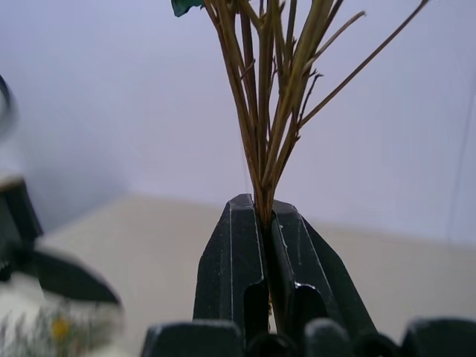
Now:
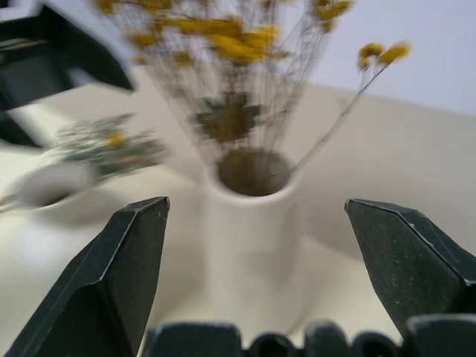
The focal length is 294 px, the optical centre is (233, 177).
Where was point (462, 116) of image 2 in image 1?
[394, 234]
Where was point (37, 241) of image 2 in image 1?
out of view
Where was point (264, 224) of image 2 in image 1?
out of view
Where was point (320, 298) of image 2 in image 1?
out of view
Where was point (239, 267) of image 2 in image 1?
out of view
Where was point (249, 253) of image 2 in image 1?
out of view
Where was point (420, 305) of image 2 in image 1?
on the gripper
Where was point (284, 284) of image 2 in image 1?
out of view
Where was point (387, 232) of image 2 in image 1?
on the gripper
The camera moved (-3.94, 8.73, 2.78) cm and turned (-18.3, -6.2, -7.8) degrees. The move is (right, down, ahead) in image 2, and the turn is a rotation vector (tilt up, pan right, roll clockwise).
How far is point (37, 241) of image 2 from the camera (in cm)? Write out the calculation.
Match in image 1: out of view, so can't triangulate
Depth ≈ 19.0 cm
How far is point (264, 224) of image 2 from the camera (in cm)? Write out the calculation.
Match in image 1: out of view, so can't triangulate
Depth ≈ 17.5 cm
